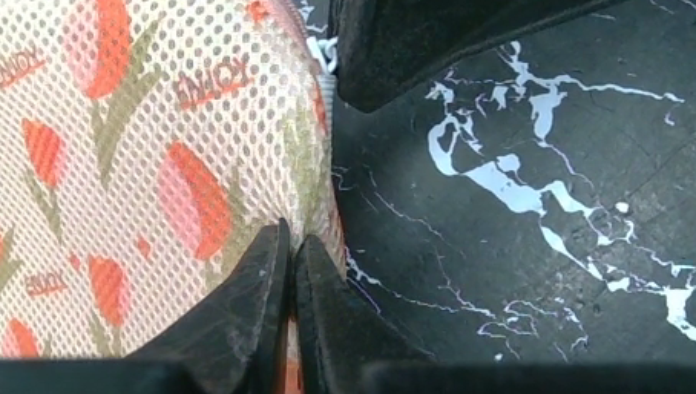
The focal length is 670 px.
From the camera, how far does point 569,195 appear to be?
0.249m

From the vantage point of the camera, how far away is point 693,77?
242 millimetres

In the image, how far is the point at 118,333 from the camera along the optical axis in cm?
18.9

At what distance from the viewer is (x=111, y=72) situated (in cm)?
15.9

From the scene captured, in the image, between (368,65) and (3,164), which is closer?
(368,65)

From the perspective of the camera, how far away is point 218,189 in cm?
15.4

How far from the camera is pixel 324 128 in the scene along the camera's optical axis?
14.5cm

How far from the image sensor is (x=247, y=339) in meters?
0.086

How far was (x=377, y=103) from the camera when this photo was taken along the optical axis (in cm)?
15.7

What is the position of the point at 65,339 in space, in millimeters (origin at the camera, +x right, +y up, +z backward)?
(-88, -44, -202)

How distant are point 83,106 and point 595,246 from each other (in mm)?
184

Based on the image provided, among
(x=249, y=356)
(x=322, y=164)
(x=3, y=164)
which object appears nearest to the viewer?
(x=249, y=356)

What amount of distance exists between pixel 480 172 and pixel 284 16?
126mm

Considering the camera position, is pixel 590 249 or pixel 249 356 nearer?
pixel 249 356

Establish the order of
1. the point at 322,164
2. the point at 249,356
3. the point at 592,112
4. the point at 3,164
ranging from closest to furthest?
1. the point at 249,356
2. the point at 322,164
3. the point at 3,164
4. the point at 592,112

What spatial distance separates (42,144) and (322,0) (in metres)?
0.124

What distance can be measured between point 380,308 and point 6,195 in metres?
0.141

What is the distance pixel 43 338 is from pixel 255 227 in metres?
0.102

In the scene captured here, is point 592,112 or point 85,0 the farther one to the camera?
point 592,112

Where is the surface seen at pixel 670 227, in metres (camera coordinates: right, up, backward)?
(0.115, -0.011, -0.246)

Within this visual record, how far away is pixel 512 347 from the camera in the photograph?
255mm

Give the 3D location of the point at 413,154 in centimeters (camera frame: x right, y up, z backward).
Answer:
(2.4, 1.7, -25.6)

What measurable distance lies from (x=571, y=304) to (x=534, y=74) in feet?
0.282
